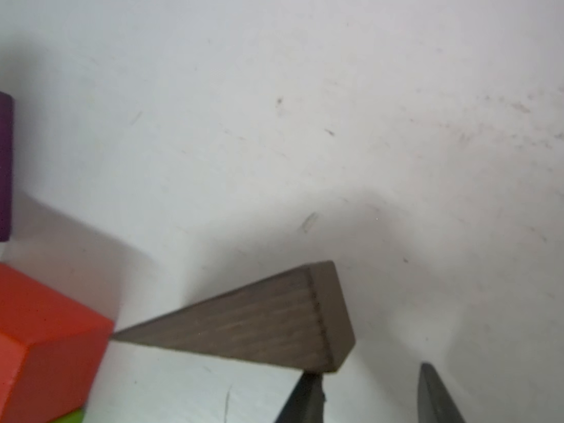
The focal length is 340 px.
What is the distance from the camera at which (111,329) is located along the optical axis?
0.141m

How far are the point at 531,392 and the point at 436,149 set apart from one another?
74 millimetres

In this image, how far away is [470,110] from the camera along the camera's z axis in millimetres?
103

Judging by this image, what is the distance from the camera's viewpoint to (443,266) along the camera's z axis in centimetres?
10.3

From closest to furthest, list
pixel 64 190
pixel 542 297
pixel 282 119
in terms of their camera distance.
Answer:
pixel 542 297
pixel 282 119
pixel 64 190

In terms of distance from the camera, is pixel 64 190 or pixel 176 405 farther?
pixel 64 190

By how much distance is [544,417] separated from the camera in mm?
89

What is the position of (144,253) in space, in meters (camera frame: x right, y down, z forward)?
(-0.047, 0.014, 0.141)

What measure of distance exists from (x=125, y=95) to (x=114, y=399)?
0.104 m

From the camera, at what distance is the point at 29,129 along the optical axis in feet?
0.545

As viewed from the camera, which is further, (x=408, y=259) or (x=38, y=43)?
(x=38, y=43)

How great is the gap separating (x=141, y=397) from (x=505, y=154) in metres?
0.145

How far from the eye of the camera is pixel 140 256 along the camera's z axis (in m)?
0.141

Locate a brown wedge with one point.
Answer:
(259,326)

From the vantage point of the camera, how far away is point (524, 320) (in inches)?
3.65

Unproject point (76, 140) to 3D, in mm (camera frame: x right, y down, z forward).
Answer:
(-78, -27, 157)

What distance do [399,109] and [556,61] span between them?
0.176 ft

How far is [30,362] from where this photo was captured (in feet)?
0.391
